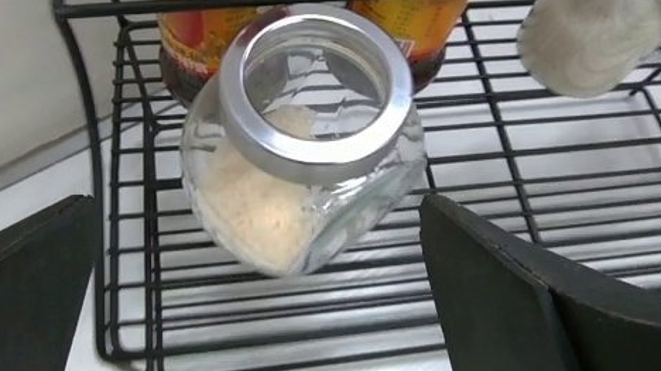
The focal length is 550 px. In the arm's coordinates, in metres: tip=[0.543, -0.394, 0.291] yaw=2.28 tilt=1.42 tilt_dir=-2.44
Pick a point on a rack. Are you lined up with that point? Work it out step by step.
Rack: pixel (612, 179)
Spot straight below the gripper: (249, 364)
Offset right in the picture ≈ 0.295 m
Offset up in the picture ≈ 0.143 m
Picture right, in the arm's axes = (cos(yaw), sin(yaw)) = (cos(2.28), sin(2.28)) = (-0.651, 0.759)
Picture up, in the arm's axes = (-sin(yaw), cos(yaw)) = (-0.759, -0.651)
Move = offset right × picture right + offset up × picture up = 0.295 × (-0.651, 0.759) + 0.143 × (-0.759, -0.651) = (-0.301, 0.131) m
New position = tip + move = (0.543, -0.394) + (-0.301, 0.131) = (0.242, -0.263) m
Length of the move = √((-0.301)² + 0.131²) = 0.328 m
Lined up (within 0.02 m)? 0.328 ≥ 0.02, so no
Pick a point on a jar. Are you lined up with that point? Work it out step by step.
Jar: pixel (295, 167)
Spot straight below the gripper: (249, 364)
Offset right in the picture ≈ 0.012 m
Offset up in the picture ≈ 0.024 m
Picture right, in the arm's axes = (cos(yaw), sin(yaw)) = (cos(2.28), sin(2.28)) = (-0.651, 0.759)
Picture up, in the arm's axes = (-sin(yaw), cos(yaw)) = (-0.759, -0.651)
Move = offset right × picture right + offset up × picture up = 0.012 × (-0.651, 0.759) + 0.024 × (-0.759, -0.651) = (-0.026, -0.007) m
New position = tip + move = (0.543, -0.394) + (-0.026, -0.007) = (0.517, -0.401) m
Length of the move = √((-0.026)² + (-0.007)²) = 0.027 m
Lined up (within 0.02 m)? 0.027 ≥ 0.02, so no
